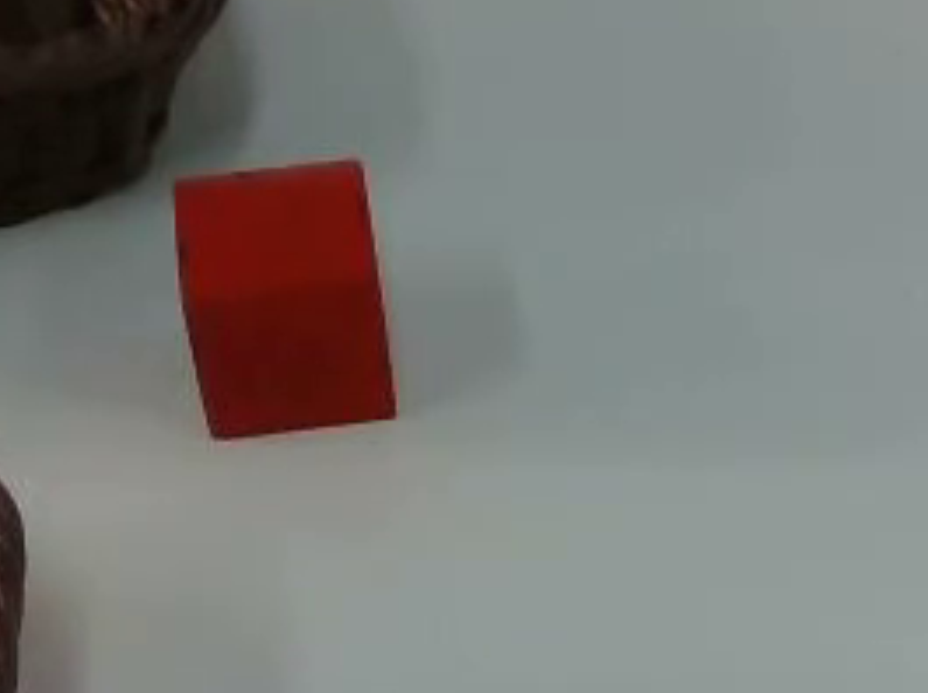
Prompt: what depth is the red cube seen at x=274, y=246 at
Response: Maybe 21.0 in.

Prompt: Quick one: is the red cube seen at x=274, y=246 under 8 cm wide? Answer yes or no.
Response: yes

